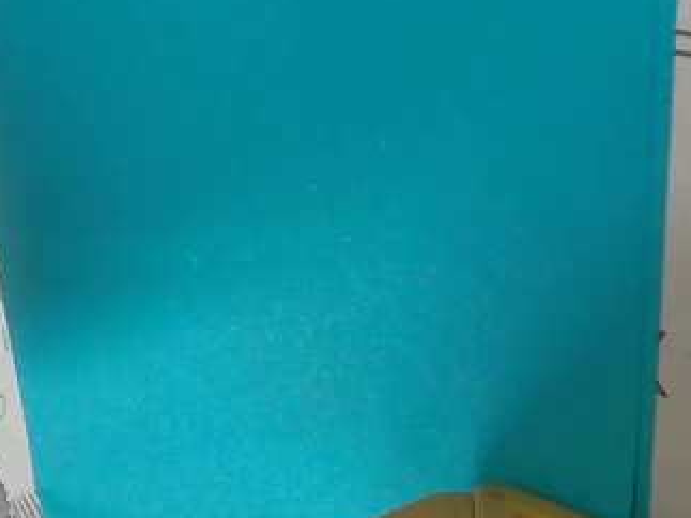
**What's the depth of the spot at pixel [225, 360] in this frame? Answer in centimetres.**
12.4 centimetres.

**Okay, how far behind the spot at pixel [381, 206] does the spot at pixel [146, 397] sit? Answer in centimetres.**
5.6 centimetres.

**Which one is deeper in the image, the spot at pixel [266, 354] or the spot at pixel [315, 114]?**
The spot at pixel [266, 354].

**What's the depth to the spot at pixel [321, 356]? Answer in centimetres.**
10.6 centimetres.

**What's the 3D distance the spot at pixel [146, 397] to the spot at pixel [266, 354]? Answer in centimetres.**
4.0 centimetres.

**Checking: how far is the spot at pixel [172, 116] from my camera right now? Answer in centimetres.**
11.8 centimetres.

